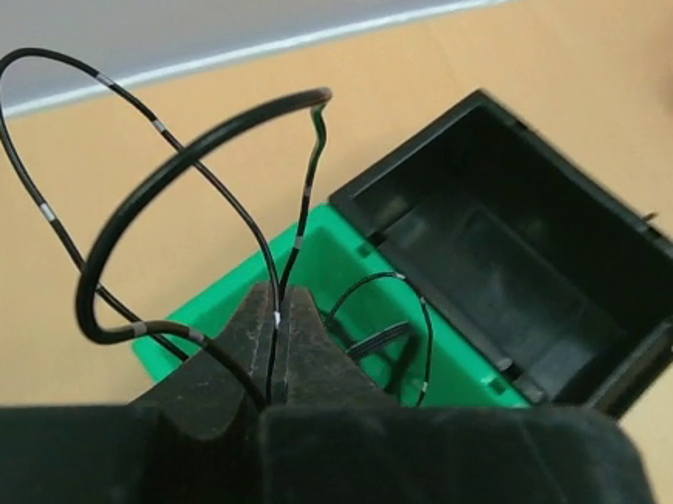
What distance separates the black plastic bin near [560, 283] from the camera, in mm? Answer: 373 mm
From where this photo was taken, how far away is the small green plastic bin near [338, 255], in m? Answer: 0.315 m
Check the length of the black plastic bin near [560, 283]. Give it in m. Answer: 0.181 m
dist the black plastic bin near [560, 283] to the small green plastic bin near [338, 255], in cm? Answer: 15.4 cm
